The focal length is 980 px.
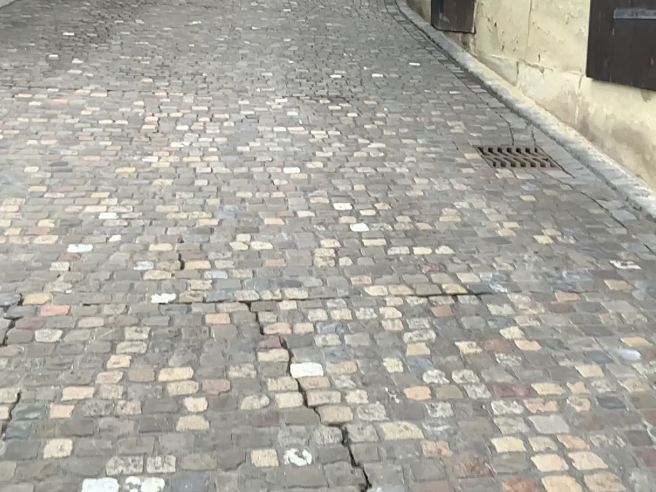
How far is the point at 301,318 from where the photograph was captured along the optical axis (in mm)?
3429

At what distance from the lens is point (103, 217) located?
436cm

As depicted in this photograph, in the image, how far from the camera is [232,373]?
3.02m

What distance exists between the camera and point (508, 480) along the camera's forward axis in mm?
2522

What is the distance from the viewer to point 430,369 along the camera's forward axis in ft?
10.1

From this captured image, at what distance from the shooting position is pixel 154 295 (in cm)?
357

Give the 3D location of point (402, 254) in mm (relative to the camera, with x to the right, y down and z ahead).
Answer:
(309, 33, 4054)

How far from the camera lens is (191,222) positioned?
435 cm

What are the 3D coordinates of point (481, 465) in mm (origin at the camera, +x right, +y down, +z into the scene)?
(396, 568, 2576)

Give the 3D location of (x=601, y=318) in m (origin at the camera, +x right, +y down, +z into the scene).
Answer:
(0.96, 0.25, 3.48)

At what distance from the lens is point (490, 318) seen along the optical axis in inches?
136

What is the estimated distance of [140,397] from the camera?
2859mm
